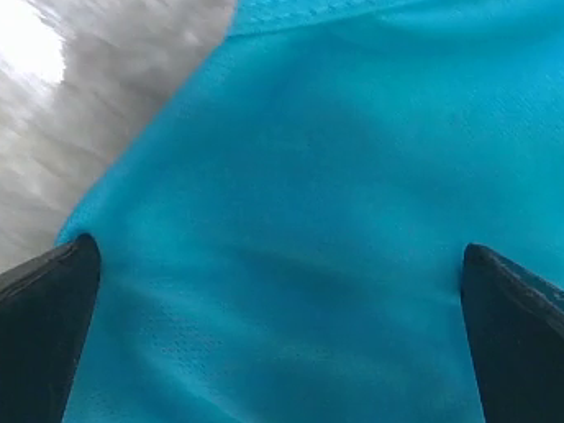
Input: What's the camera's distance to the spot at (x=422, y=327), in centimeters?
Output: 17.5 cm
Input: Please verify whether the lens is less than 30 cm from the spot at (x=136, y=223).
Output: yes
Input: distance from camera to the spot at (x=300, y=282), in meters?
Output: 0.169 m
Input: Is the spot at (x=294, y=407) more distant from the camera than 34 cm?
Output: no
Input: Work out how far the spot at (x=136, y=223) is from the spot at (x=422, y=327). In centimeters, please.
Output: 8.0 cm
